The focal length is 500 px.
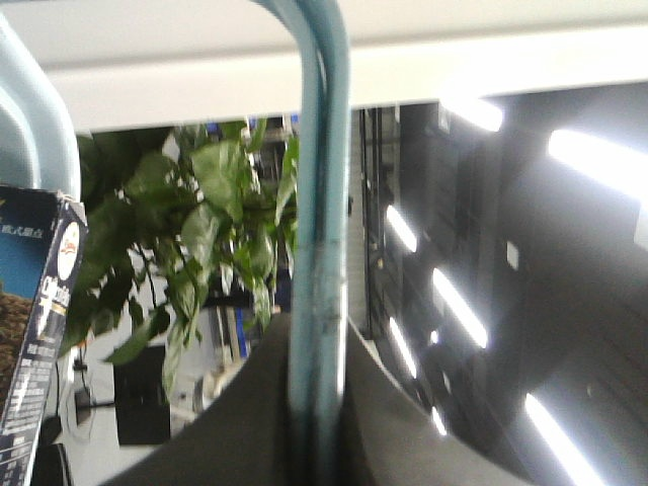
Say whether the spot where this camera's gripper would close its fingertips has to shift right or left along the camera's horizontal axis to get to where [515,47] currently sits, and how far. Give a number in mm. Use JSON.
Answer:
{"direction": "right", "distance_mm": 379}

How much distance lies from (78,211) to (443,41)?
2.770 feet

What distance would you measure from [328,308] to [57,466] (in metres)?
0.376

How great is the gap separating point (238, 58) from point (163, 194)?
1.419 ft

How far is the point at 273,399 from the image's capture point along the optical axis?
7.6 cm

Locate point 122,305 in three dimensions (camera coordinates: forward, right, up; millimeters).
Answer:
(1475, -556, -247)

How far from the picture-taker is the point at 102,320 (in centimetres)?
143.5

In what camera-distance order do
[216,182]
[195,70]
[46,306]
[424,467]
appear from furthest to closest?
[195,70] > [216,182] > [46,306] > [424,467]

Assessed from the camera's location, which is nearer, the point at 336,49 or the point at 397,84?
the point at 336,49

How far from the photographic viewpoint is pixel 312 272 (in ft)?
0.297

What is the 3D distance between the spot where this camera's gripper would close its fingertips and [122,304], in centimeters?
148.1

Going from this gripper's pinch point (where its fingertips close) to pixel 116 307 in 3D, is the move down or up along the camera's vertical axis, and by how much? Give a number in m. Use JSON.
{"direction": "down", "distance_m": 0.223}

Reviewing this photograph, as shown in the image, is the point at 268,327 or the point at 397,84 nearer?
the point at 268,327

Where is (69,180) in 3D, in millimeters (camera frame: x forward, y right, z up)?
(228, -110, 18)

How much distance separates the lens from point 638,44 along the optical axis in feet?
3.120

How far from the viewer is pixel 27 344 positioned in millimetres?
181

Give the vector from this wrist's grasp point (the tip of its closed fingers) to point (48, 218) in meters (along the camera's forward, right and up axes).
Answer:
(0.072, -0.101, 0.031)

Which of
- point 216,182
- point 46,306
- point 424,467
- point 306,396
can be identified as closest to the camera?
point 424,467

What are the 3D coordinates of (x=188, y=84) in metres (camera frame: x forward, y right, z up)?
(0.949, -0.232, 0.258)

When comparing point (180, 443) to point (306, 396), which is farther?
point (306, 396)

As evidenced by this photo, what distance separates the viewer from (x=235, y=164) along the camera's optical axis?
0.812m

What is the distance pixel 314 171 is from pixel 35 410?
0.168m

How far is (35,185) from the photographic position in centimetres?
22.1

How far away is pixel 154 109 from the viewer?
964mm

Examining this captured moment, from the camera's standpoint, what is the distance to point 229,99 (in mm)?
960

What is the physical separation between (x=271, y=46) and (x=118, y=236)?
72.5cm
